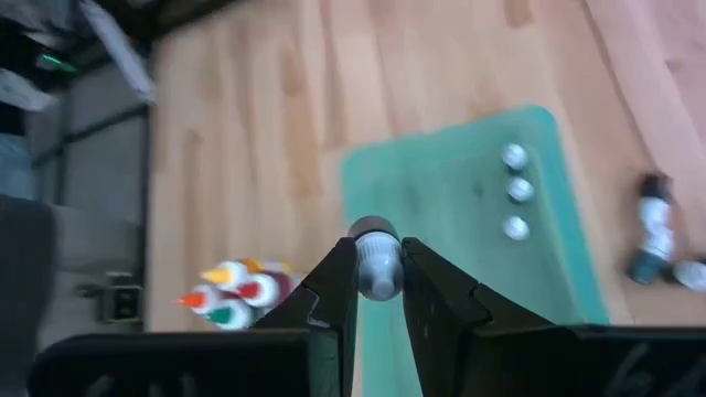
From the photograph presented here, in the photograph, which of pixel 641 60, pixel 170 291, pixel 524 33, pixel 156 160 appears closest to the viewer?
pixel 641 60

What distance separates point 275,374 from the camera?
0.114ft

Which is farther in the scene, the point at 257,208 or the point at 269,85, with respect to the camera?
the point at 269,85

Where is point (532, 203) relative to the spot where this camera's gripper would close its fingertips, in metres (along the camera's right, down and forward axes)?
(0.160, -0.011, 0.226)

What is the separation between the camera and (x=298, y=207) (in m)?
0.430

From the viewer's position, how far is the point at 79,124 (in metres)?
2.089

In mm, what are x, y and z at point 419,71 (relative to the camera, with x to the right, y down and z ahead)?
(79, -142, 409)

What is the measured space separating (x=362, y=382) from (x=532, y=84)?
0.344m

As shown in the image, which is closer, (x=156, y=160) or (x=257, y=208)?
(x=257, y=208)

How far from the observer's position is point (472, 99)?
37.9 centimetres

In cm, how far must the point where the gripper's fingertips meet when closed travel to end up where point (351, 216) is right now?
29.3

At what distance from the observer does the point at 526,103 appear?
357 millimetres

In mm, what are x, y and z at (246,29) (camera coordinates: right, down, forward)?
(-155, -248, 531)

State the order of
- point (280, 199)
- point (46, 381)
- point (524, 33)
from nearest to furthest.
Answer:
point (46, 381) < point (524, 33) < point (280, 199)

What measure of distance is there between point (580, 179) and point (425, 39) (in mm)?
227

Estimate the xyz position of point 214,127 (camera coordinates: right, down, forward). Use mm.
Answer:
(-194, -98, 511)

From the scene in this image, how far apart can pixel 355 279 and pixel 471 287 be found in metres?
0.025

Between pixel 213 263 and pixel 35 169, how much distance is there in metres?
2.428

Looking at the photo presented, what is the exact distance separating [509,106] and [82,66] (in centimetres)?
73.3

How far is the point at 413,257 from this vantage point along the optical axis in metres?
0.091

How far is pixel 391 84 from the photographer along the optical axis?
420 millimetres

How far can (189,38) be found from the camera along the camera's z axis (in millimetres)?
577

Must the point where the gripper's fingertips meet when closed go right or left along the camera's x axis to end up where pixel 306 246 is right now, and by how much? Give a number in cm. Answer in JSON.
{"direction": "left", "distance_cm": 6.2}

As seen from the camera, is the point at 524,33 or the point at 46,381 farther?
the point at 524,33

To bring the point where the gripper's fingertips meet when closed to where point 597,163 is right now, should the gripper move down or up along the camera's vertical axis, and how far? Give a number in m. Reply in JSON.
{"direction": "up", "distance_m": 0.048}

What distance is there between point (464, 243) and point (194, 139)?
0.400 meters

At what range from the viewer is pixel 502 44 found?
1.246 ft
